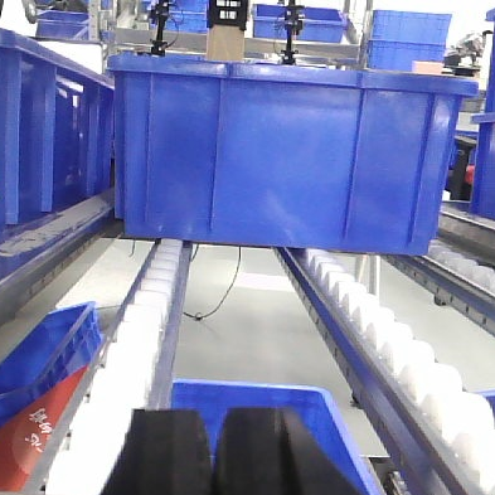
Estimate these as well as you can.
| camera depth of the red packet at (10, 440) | 80 cm |
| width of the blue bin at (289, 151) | 18 cm |
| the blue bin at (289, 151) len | 33 cm |
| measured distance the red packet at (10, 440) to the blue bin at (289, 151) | 50 cm |
